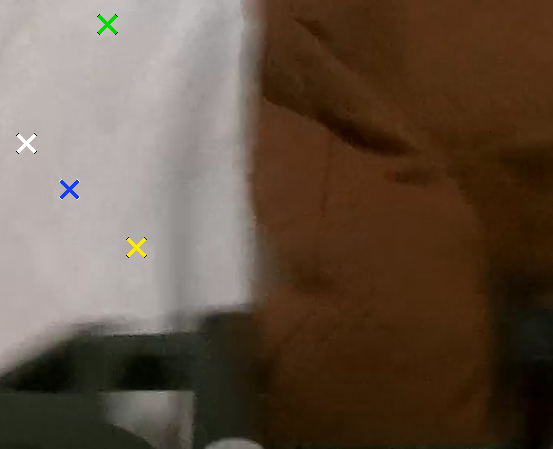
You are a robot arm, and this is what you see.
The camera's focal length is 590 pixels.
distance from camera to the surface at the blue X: 18.0 cm
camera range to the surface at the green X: 22.4 cm
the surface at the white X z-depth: 19.0 cm
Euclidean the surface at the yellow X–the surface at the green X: 10.5 cm
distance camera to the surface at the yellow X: 16.9 cm
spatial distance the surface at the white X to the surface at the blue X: 2.8 cm
